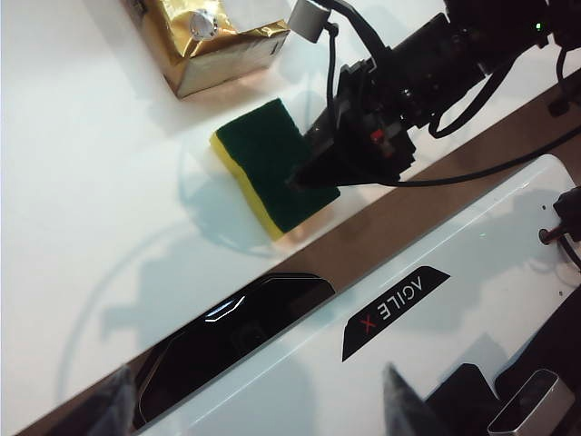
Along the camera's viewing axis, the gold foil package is 309 millimetres out.
